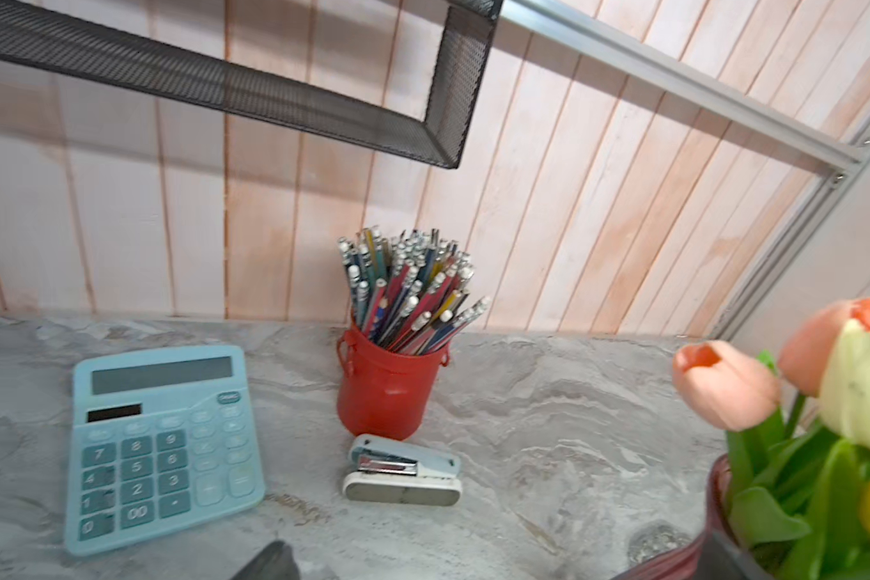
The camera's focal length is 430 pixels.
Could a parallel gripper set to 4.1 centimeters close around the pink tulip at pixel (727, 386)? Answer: Yes
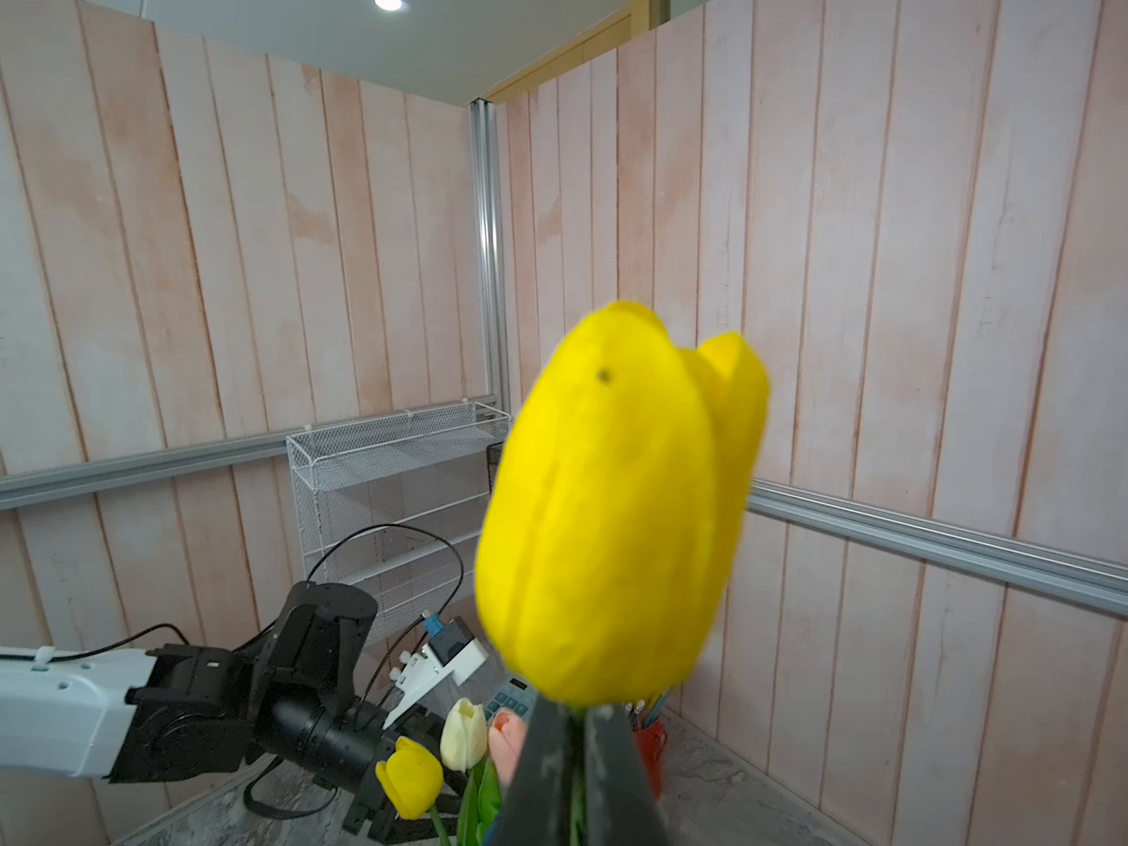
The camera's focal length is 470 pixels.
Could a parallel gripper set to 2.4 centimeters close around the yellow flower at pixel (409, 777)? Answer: No
